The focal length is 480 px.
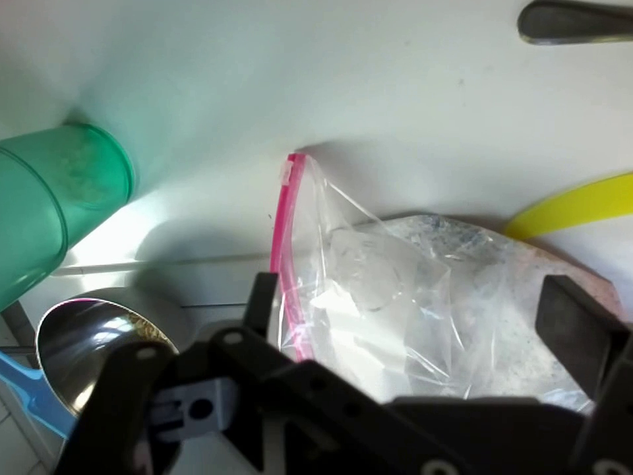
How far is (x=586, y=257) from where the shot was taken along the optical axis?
27.9cm

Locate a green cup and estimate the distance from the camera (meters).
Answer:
[22,204], 0.237 meters

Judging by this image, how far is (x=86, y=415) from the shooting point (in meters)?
0.09

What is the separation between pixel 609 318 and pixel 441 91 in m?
0.17

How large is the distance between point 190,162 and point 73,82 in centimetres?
8.9

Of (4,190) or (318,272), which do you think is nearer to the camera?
(4,190)

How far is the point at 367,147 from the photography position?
282 millimetres

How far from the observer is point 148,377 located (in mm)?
99

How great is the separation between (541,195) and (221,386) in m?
0.22

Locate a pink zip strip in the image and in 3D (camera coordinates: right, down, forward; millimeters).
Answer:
[285, 218], at (-19, -11, 291)

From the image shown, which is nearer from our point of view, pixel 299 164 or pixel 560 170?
pixel 560 170

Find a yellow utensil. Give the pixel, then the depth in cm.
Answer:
(628, 198), 25.9 cm

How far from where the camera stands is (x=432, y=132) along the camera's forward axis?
0.27 meters

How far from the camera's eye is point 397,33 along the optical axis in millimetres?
251

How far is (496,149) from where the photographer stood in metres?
0.27

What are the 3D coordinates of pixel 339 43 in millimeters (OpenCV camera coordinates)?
(12, -104, 260)

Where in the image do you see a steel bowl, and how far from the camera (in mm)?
[82,349], 351 mm

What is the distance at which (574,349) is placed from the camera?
0.14 metres

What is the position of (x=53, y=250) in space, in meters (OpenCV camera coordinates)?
(-0.141, 0.007, 0.259)

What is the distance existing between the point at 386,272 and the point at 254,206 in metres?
0.11

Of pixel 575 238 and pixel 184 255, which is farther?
pixel 184 255
